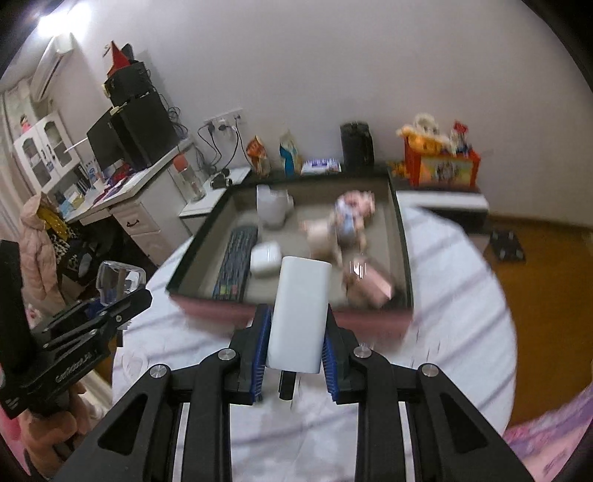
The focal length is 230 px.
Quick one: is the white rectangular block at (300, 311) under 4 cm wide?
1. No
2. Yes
2
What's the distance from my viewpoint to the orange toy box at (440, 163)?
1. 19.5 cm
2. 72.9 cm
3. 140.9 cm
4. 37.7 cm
2
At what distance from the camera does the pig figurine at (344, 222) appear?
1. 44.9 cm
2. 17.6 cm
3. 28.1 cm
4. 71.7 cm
3
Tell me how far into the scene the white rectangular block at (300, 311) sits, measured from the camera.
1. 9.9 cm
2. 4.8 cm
1
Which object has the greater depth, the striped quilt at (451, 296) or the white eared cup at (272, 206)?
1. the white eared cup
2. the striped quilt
1
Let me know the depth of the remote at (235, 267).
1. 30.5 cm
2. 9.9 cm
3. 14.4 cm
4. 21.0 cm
1
